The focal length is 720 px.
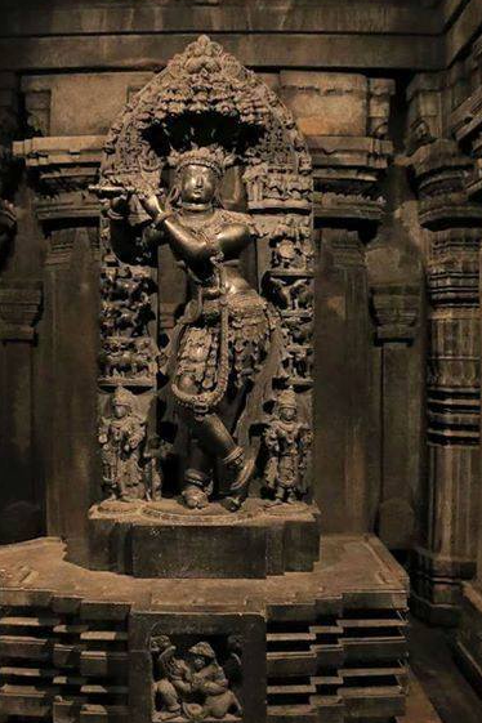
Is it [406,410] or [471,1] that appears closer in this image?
[471,1]

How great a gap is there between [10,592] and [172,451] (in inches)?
58.1

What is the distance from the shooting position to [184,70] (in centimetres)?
508

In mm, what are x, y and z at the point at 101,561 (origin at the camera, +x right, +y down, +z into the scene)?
(-948, 1352, 4861)

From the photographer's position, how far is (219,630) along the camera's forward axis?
13.2ft

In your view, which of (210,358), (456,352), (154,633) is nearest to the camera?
(154,633)

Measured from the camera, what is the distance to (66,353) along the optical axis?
6.29 m

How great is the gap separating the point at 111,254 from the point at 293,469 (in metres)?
2.03

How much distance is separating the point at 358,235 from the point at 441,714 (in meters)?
3.85

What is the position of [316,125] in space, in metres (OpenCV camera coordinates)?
(0.65, -2.04, 6.16)

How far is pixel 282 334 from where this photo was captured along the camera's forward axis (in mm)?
5165

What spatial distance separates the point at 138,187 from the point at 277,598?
293cm

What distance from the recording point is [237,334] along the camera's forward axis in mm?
4892

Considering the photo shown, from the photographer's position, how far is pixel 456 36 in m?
5.83

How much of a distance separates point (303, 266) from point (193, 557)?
84.8 inches

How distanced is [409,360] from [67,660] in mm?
3853

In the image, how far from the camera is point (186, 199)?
16.6ft

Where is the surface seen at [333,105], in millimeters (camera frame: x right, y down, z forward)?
(799, -2225, 6179)

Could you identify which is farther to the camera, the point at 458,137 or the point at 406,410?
the point at 406,410

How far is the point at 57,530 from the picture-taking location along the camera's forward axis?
250 inches

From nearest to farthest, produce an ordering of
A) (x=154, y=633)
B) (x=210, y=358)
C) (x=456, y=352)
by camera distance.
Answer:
(x=154, y=633)
(x=210, y=358)
(x=456, y=352)

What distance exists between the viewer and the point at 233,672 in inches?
159

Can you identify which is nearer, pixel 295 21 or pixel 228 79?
pixel 228 79
